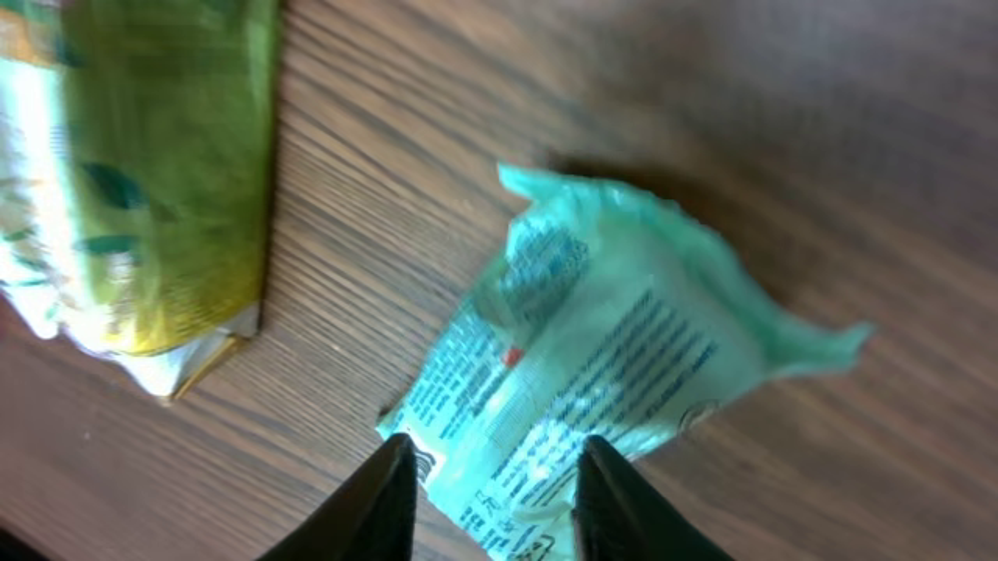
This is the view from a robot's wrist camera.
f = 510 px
Prompt: Which way, left or right, should the green snack pouch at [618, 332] be dragged across the image to reach the packet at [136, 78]?
Response: left

Prompt: Relative to where the packet is in the frame, is the green snack pouch up or down?
Response: down

Prompt: gripper goes 4.3 centimetres forward, fingertips past the green snack pouch?
Response: yes

Prompt: Along the gripper's pointing axis, does a displacement of 9 centimetres leave the fingertips short of the plane level with the packet?
Response: no

